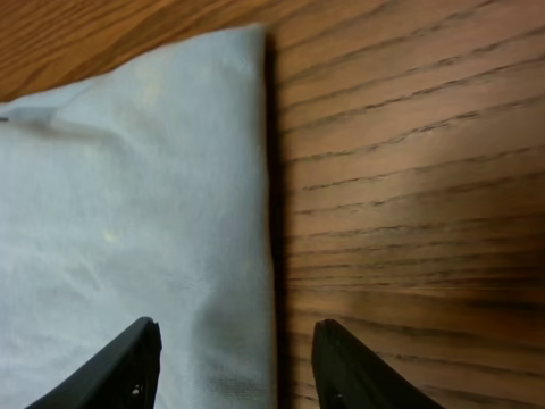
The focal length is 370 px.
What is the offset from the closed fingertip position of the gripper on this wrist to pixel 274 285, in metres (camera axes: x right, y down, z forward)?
(0.010, -0.005, 0.041)

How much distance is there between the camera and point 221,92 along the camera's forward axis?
12.8 cm

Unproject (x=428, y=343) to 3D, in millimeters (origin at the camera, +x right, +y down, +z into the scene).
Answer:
(48, 43, 119)

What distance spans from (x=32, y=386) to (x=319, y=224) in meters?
0.18

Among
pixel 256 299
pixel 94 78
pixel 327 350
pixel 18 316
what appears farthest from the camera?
pixel 18 316

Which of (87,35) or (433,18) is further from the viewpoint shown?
(87,35)

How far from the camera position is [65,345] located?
6.70 inches

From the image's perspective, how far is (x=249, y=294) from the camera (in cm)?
13.2

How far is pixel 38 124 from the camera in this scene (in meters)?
0.17

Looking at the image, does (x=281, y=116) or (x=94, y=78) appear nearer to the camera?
(x=281, y=116)

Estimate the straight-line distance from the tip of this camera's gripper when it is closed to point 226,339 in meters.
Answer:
0.04

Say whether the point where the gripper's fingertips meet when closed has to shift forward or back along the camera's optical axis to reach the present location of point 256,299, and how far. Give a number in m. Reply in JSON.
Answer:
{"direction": "forward", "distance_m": 0.038}

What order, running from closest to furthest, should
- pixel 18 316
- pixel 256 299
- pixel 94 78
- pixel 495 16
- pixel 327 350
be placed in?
pixel 327 350 < pixel 495 16 < pixel 256 299 < pixel 94 78 < pixel 18 316

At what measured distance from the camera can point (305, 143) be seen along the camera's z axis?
13.1 cm

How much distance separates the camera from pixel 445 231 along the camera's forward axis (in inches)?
4.55

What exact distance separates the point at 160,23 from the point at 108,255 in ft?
0.34

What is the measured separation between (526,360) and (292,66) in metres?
0.11

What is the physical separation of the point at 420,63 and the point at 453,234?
52 millimetres

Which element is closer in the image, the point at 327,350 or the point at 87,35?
the point at 327,350

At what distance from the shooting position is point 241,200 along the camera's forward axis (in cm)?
13.0

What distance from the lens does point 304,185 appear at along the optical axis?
5.21 inches

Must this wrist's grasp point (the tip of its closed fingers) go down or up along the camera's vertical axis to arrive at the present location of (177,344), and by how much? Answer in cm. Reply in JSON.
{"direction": "down", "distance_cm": 1.9}

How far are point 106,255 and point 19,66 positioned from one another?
13.1 centimetres

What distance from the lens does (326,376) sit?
8.6 centimetres

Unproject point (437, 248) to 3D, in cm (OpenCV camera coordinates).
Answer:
(5.0, 1.3, 11.7)

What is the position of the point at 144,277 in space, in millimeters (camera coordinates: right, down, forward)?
(-53, 30, 147)

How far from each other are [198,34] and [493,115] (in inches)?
4.26
